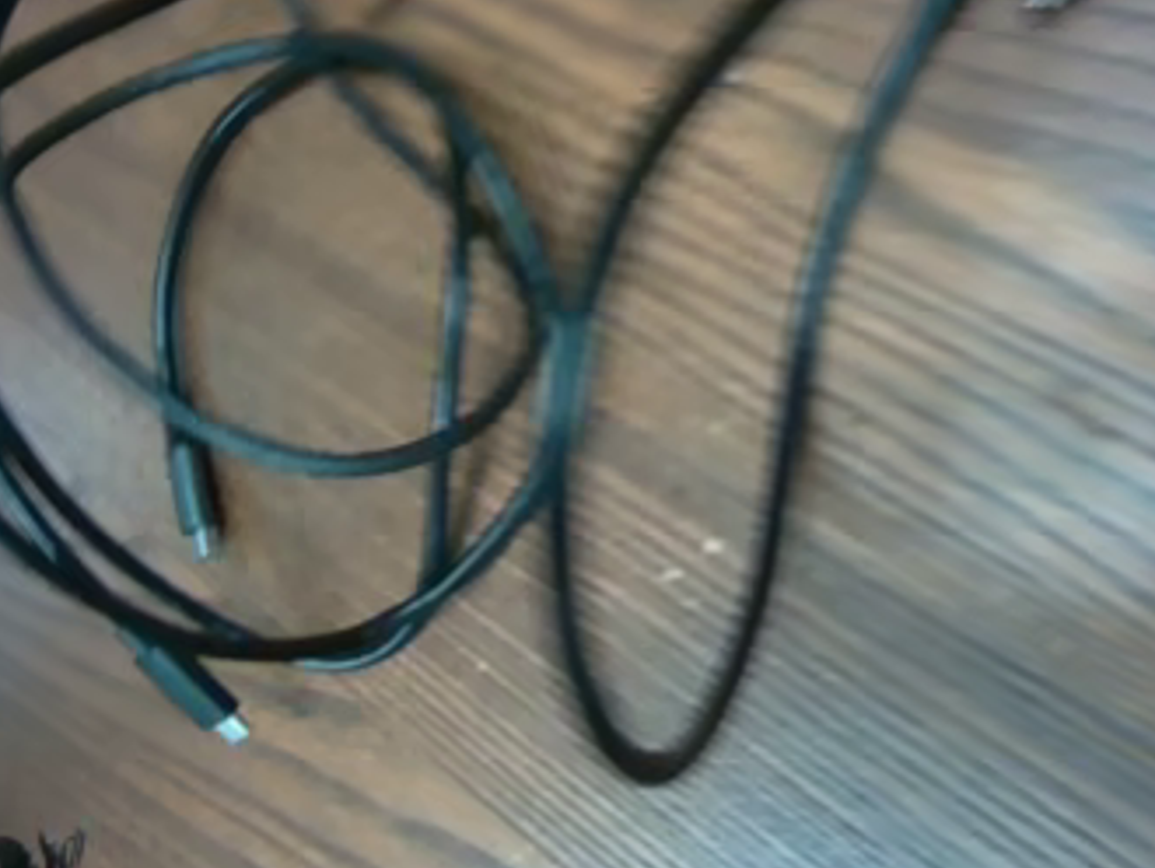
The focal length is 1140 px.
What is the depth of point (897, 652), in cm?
20.2
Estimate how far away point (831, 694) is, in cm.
20.8
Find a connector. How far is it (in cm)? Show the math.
Position in the image: (176, 673)
Edges: (143, 638), (244, 740)
Apparent span = sqrt((244 - 143)^2 + (740 - 638)^2) = 144 px
Real span: about 3.4 cm
Depth = focal length * real span / apparent span = 1140 * 3.4 / 144 = 26.9 cm
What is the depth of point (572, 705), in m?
0.236
